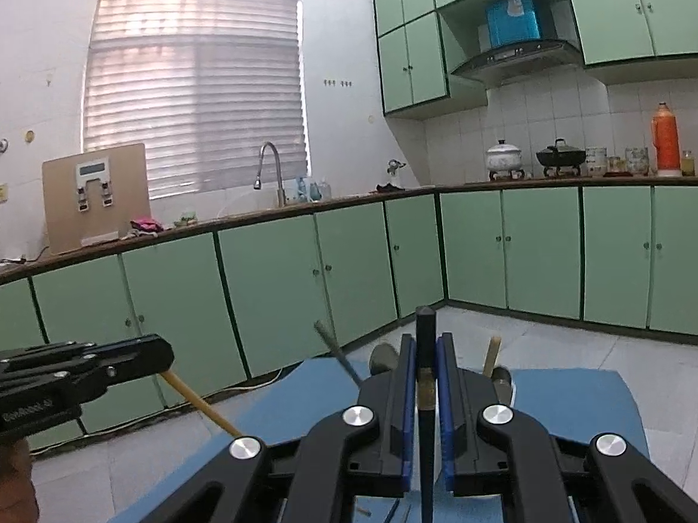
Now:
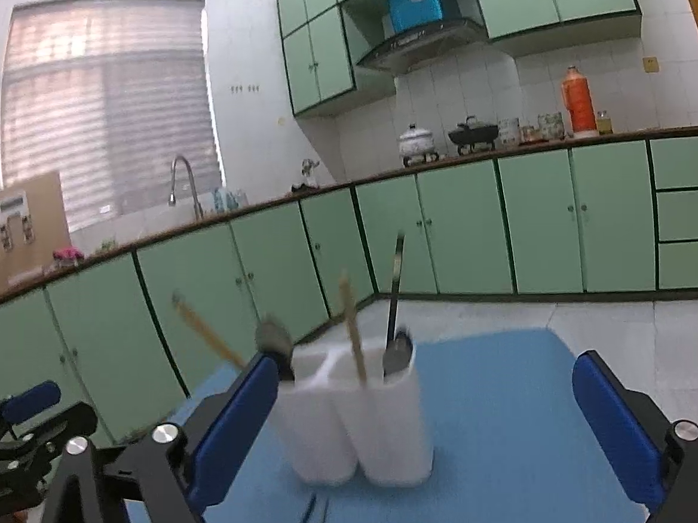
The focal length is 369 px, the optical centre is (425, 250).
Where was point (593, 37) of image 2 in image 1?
[684, 73]
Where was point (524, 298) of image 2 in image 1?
[589, 326]
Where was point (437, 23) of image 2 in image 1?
[534, 43]
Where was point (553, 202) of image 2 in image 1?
[630, 236]
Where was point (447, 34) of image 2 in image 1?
[543, 54]
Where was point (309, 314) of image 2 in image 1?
[380, 312]
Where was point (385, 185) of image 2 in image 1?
[469, 197]
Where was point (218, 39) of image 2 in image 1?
[313, 31]
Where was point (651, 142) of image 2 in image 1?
out of view
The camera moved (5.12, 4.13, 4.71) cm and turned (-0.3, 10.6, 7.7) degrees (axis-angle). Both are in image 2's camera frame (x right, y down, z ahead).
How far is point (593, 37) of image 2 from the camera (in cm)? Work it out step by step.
Same point in image 1: (684, 73)
Lens distortion: too large to triangulate
Depth by eye: about 164.6 cm
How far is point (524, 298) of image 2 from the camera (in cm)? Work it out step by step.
Same point in image 1: (589, 326)
Lens distortion: too large to triangulate
Depth by eye: about 188.1 cm
